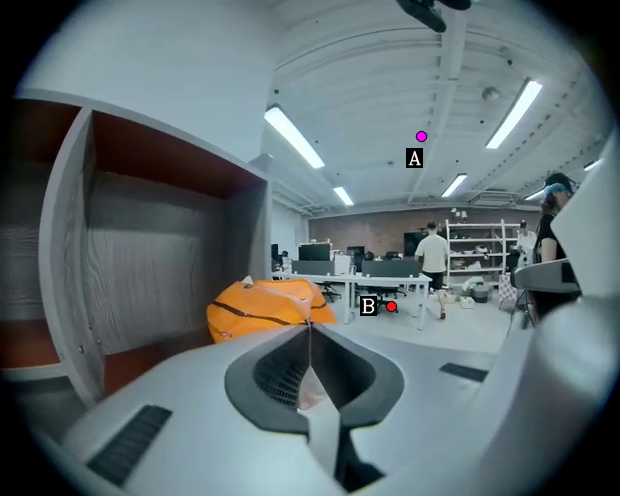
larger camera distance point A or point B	Point B
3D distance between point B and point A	10.6 feet
